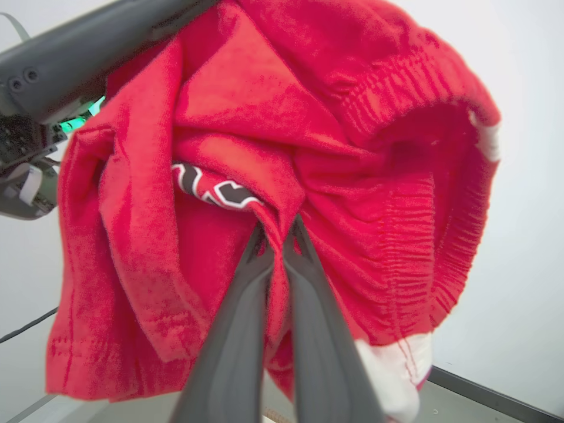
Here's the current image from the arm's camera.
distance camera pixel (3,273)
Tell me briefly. 52.3cm.
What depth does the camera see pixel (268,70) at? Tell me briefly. 9.5cm, roughly.
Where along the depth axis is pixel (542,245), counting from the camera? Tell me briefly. About 40.1cm.
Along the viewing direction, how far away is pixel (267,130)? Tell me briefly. That's 9.7cm.
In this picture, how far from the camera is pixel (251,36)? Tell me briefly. Depth: 9.5cm.
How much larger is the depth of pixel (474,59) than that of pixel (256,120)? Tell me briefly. 28.0cm more distance.
